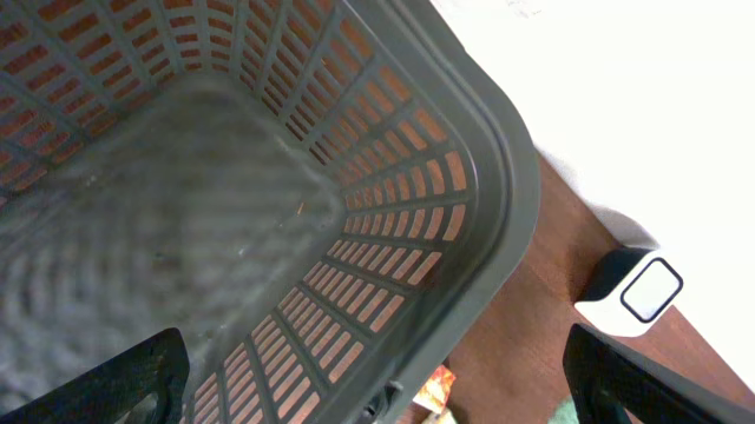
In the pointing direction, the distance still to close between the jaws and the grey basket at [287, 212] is 30.7 cm.
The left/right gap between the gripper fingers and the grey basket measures 10.1 cm to the left.
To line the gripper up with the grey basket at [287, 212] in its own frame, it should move 10.1 cm to the left and 11.2 cm down.
